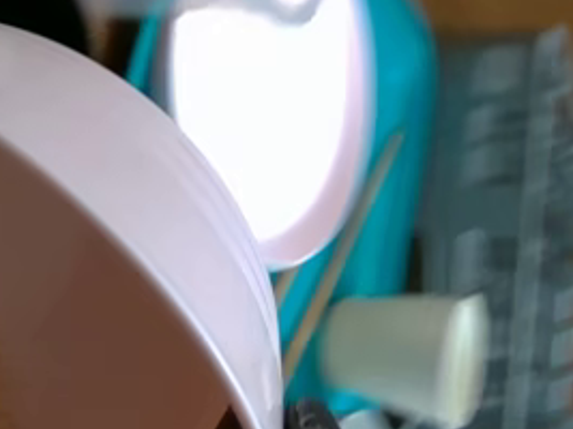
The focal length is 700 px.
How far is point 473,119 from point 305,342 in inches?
9.08

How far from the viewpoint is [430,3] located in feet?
1.813

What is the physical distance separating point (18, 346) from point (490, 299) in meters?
0.424

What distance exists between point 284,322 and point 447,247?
0.613 ft

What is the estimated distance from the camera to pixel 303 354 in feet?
1.347

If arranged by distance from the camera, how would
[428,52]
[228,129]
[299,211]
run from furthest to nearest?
1. [428,52]
2. [299,211]
3. [228,129]

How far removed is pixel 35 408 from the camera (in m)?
0.138

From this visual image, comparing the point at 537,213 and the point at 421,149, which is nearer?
the point at 537,213

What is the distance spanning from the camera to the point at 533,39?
1.699 ft

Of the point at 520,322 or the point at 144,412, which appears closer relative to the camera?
the point at 144,412

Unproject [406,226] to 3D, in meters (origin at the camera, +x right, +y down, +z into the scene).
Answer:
(0.090, 0.008, 0.527)

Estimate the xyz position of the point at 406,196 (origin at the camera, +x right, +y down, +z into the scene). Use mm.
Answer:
(90, -14, 524)

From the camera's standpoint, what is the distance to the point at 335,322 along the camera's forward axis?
437mm

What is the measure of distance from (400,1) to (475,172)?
0.458 ft

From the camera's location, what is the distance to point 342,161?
41.6cm

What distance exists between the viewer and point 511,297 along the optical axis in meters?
0.502

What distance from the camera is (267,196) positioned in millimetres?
359

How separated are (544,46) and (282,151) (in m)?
0.258

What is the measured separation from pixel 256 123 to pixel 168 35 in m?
0.084

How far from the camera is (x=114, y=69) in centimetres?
26.5

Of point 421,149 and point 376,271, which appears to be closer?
point 376,271

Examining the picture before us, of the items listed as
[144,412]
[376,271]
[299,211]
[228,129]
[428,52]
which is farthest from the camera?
[428,52]

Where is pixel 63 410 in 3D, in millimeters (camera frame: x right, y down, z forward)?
(-43, 38, 136)
